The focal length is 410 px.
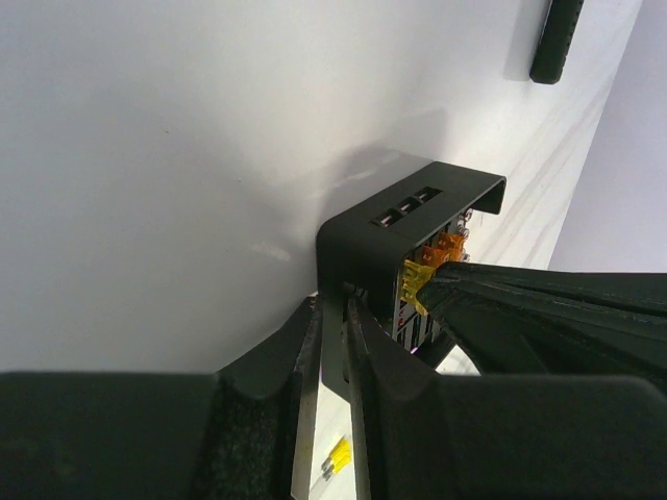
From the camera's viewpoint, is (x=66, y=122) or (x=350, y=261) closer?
(x=66, y=122)

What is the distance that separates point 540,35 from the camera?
24.1 centimetres

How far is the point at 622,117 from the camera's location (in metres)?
0.508

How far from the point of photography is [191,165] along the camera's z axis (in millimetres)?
96

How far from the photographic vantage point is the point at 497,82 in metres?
0.216

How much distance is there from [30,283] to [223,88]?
0.058 m

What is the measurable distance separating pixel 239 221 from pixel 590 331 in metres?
0.095

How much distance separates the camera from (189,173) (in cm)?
9.6

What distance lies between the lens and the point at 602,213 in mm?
558

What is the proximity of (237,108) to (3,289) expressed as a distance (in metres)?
0.062

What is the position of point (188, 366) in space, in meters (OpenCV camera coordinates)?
(-0.042, 0.033, 0.117)

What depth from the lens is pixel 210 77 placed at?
0.300 ft

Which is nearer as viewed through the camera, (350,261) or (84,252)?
(84,252)

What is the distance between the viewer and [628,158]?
521mm

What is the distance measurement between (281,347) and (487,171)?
0.201 metres

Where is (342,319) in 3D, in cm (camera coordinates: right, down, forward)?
(0.3, 2.4, 14.8)

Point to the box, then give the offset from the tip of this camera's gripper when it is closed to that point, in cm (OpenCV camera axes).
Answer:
(409, 211), offset (3.5, -3.3, 0.4)

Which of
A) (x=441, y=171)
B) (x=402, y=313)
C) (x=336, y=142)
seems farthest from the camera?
(x=441, y=171)
